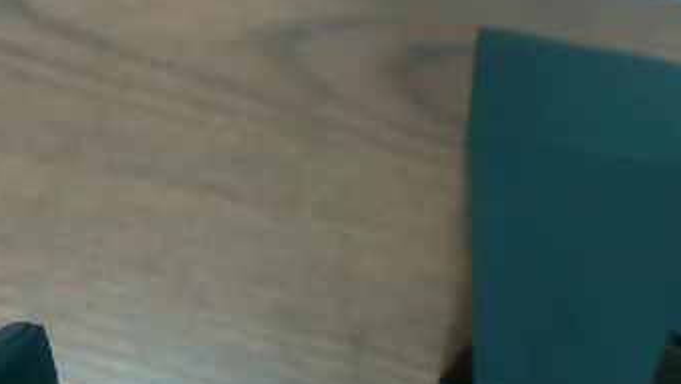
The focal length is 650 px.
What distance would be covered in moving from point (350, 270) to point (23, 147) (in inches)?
8.81

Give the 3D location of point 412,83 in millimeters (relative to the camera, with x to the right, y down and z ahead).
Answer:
(50, -75, 446)

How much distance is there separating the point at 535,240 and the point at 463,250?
5.1cm

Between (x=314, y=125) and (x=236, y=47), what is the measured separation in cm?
7.7

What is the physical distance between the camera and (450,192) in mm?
434

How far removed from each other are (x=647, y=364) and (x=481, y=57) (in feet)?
0.725

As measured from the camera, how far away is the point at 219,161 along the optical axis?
42.6cm

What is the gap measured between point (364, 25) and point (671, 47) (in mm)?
227

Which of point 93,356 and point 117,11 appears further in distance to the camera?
point 117,11

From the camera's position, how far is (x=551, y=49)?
1.503 ft

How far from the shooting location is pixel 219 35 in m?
0.442

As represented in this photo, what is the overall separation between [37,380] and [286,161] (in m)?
0.337

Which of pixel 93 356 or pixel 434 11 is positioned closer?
pixel 93 356

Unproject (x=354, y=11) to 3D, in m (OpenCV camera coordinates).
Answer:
(0.010, -0.128, 0.453)

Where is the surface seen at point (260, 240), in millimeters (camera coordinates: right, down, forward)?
(-51, 30, 419)

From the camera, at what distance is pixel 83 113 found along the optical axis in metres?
0.425

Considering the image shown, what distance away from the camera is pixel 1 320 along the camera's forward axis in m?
0.399

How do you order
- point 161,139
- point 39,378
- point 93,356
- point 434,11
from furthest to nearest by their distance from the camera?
point 434,11
point 161,139
point 93,356
point 39,378

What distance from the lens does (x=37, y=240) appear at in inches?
16.11

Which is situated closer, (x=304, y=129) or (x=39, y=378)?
(x=39, y=378)

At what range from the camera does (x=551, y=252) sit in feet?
1.282

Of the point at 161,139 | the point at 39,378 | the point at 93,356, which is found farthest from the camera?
the point at 161,139

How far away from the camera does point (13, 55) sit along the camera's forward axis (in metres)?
0.429
